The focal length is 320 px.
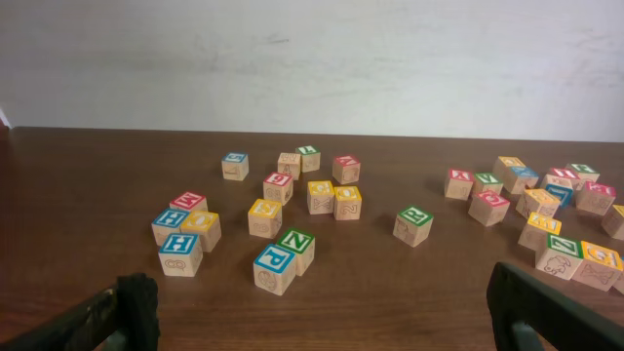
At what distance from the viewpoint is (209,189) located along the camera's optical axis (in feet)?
1.452

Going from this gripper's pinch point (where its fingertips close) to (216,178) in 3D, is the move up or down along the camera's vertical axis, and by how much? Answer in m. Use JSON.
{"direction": "up", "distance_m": 0.030}

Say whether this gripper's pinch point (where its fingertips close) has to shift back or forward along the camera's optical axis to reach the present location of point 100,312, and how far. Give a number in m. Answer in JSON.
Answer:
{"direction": "back", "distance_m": 0.026}

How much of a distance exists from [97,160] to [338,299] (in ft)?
1.468

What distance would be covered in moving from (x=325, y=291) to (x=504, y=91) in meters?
0.526

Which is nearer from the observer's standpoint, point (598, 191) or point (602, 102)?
point (598, 191)

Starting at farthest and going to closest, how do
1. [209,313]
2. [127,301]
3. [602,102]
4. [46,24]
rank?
[602,102] > [46,24] > [209,313] > [127,301]

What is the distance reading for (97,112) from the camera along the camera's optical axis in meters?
0.596

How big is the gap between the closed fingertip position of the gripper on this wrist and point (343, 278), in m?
0.231

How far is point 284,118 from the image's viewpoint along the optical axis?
0.606 m

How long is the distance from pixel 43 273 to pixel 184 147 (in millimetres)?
291

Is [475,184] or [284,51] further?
[284,51]

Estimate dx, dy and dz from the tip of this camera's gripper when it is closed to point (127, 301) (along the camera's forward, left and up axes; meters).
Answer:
(-0.018, 0.044, 0.003)

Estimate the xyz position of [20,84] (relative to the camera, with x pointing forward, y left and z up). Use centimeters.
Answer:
(56.5, 52.5, 16.6)

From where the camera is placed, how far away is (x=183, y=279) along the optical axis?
304 mm

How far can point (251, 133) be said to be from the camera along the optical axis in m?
0.620

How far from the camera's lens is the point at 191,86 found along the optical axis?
0.574 metres

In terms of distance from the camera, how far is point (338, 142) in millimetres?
594

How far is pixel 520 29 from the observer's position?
0.535 m

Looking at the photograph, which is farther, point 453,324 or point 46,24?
point 46,24

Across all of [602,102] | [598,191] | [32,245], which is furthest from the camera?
[602,102]

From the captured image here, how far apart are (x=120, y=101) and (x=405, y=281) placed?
0.580 m

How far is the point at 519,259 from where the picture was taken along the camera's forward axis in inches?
13.60

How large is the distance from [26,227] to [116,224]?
0.098 m

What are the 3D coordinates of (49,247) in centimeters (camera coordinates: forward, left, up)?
(33.4, 28.1, -7.6)

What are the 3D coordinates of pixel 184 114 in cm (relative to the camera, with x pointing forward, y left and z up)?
(60.1, 24.3, 11.7)

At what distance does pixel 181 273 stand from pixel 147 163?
0.264 m
